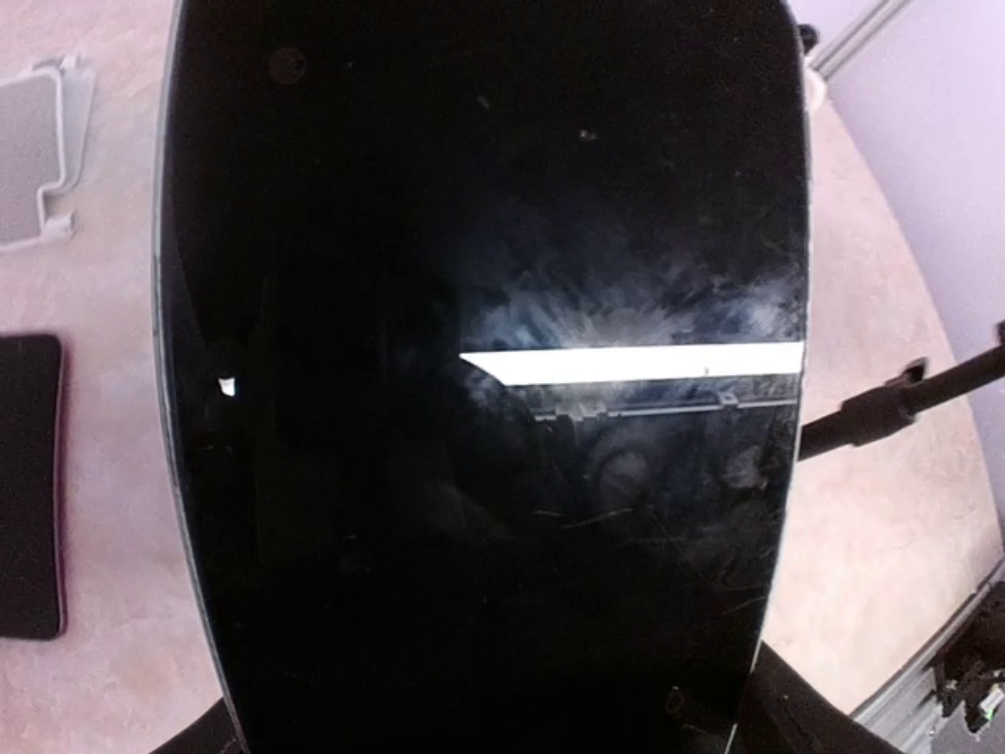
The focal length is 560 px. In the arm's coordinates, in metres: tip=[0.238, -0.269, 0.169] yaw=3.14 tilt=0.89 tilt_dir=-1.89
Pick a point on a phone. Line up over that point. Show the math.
Phone: pixel (29, 357)
Spot straight below the gripper: (510, 652)
Offset right in the image ≈ -0.190 m
Offset up in the image ≈ 0.101 m
Image right, in the arm's axes = (cos(yaw), sin(yaw)) = (cos(3.14), sin(3.14)) = (-1.000, 0.002)
Image up, in the arm's axes = (-sin(yaw), cos(yaw)) = (-0.002, -1.000)
Move = offset right * image right + offset up * image up = -0.190 * (-1.000, 0.002) + 0.101 * (-0.002, -1.000) = (0.190, -0.101) m
Goal = tip + move = (0.238, -0.269) + (0.190, -0.101) = (0.428, -0.370) m
Distance to move = sqrt(0.190^2 + (-0.101)^2) = 0.215 m
Already lined up (within 0.02 m)? 0.215 >= 0.02, so no
